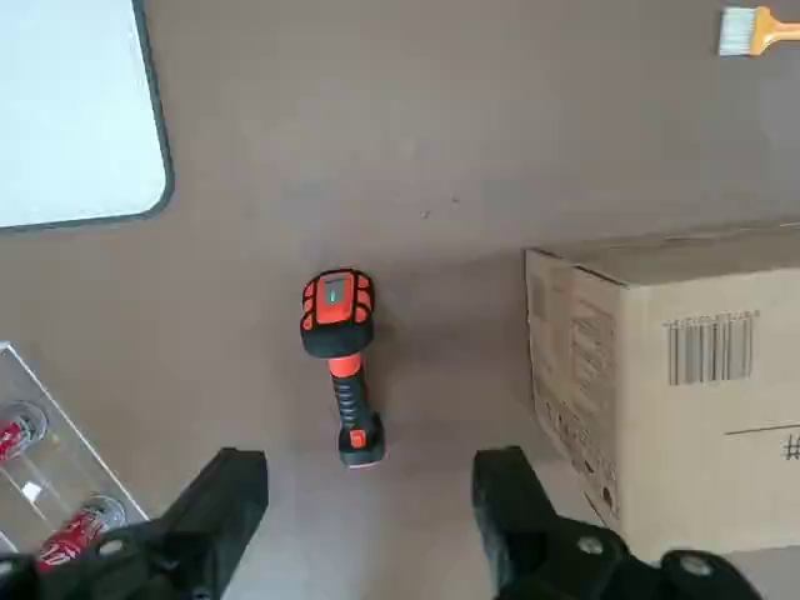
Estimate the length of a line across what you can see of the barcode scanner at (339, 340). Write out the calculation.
True span ~ 20.8 cm
Edge pixels: (334, 270), (348, 465)
Span in the image = sqrt((348 - 334)**2 + (465 - 270)**2) = 196 px
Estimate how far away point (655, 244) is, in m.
0.47
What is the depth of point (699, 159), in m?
0.50
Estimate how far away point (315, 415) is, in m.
0.56
